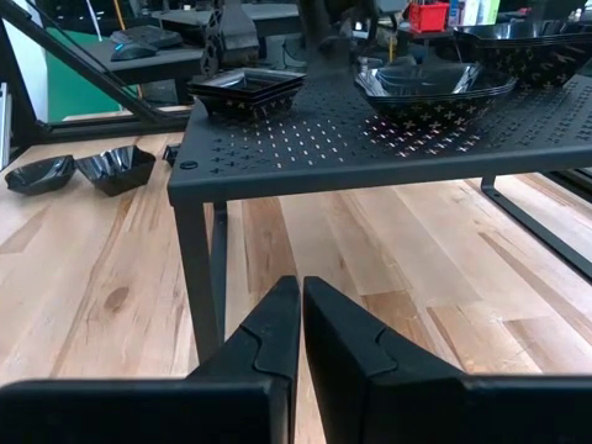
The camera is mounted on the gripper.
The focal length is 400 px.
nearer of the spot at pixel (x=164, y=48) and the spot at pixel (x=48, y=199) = the spot at pixel (x=48, y=199)
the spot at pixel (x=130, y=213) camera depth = 45cm
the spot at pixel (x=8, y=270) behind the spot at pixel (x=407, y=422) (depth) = 32cm
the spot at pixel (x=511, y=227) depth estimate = 41cm
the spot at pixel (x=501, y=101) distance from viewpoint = 29cm
